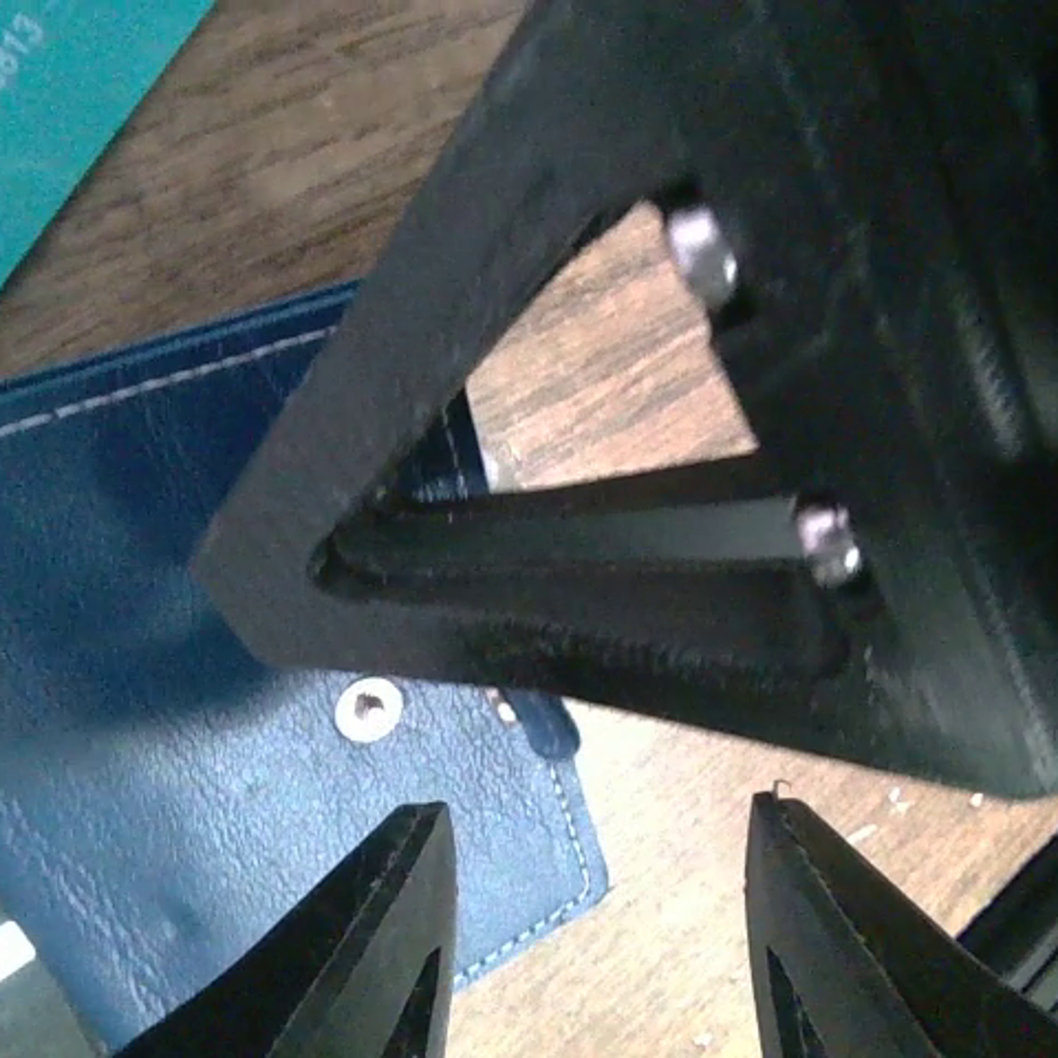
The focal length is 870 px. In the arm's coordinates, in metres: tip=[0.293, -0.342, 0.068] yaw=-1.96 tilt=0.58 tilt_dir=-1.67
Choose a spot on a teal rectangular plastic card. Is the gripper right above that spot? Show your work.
Teal rectangular plastic card: at (7, 93)
Where the gripper would land: (473, 725)
Error right in the image: about -0.044 m
Error up in the image: about 0.083 m
Image right, in the arm's axes = (cos(yaw), sin(yaw)) = (cos(-1.96), sin(-1.96)) = (-0.379, -0.925)
Image up, in the arm's axes = (-sin(yaw), cos(yaw)) = (0.925, -0.379)
Move = error right * image right + error up * image up = -0.044 * (-0.379, -0.925) + 0.083 * (0.925, -0.379) = (0.093, 0.009) m
New position = tip + move = (0.293, -0.342) + (0.093, 0.009) = (0.386, -0.333) m
Distance to move = sqrt(0.093^2 + 0.009^2) = 0.093 m
Lined up (within 0.02 m)? 0.093 >= 0.02, so no
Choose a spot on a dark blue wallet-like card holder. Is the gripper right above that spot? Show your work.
Dark blue wallet-like card holder: at (150, 792)
Where the gripper would land: (473, 725)
Error right in the image: about -0.042 m
Error up in the image: about 0.001 m
Image right, in the arm's axes = (cos(yaw), sin(yaw)) = (cos(-1.96), sin(-1.96)) = (-0.379, -0.925)
Image up, in the arm's axes = (-sin(yaw), cos(yaw)) = (0.925, -0.379)
Move = error right * image right + error up * image up = -0.042 * (-0.379, -0.925) + 0.001 * (0.925, -0.379) = (0.017, 0.038) m
New position = tip + move = (0.293, -0.342) + (0.017, 0.038) = (0.310, -0.304) m
Distance to move = sqrt(0.017^2 + 0.038^2) = 0.042 m
Lined up (within 0.02 m)? 0.042 >= 0.02, so no
